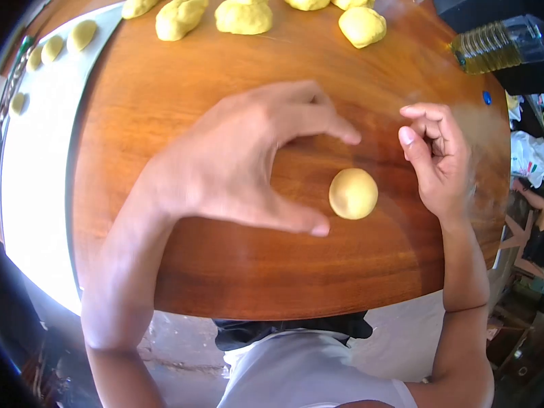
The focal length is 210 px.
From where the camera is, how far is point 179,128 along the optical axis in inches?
6.61

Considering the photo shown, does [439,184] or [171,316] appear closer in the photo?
[439,184]

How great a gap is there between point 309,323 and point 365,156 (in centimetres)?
34.7

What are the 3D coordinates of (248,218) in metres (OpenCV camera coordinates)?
(-0.015, 0.009, 0.132)

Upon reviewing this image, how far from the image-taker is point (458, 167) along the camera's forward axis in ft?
0.44

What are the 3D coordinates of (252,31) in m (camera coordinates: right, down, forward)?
(-0.023, -0.165, 0.151)

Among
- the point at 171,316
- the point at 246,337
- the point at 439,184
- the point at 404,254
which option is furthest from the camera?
the point at 171,316

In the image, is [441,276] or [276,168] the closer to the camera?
[276,168]

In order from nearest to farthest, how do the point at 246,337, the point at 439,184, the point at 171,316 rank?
1. the point at 439,184
2. the point at 246,337
3. the point at 171,316

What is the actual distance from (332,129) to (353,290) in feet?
0.60

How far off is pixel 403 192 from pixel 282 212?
16.8 cm

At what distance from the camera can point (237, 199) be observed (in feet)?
0.41

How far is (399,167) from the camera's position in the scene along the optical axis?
0.685 ft

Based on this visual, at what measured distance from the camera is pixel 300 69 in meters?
0.17

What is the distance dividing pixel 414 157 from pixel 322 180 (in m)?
0.09

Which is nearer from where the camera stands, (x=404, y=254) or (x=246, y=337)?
(x=404, y=254)

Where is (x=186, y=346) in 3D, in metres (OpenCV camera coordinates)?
(-0.569, 0.901, 1.030)

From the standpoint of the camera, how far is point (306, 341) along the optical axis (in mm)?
356

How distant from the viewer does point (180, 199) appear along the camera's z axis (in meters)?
0.12

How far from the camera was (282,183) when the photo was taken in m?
0.19

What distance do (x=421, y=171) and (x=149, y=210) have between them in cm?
22.1

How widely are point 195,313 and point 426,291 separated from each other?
1.073 ft

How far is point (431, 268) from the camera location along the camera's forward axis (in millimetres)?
235
